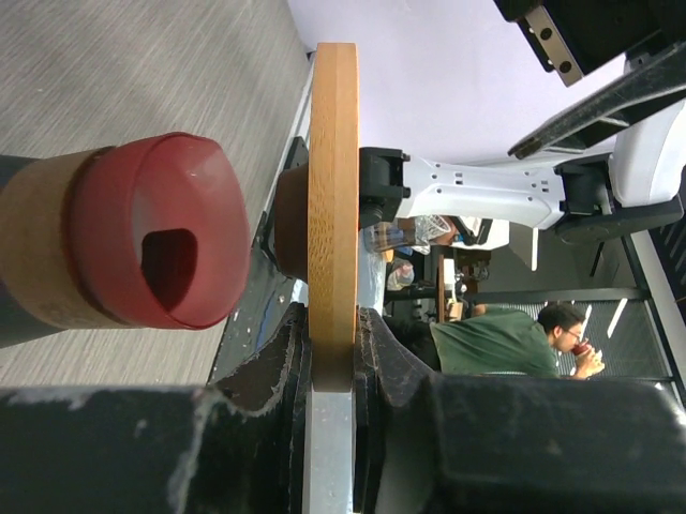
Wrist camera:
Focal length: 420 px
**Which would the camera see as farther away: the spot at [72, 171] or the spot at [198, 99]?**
the spot at [198, 99]

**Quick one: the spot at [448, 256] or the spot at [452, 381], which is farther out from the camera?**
the spot at [448, 256]

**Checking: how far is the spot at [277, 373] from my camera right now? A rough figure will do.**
about 83 mm

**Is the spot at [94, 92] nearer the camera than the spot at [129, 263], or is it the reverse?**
the spot at [129, 263]

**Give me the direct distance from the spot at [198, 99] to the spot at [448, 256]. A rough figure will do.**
about 3168 mm

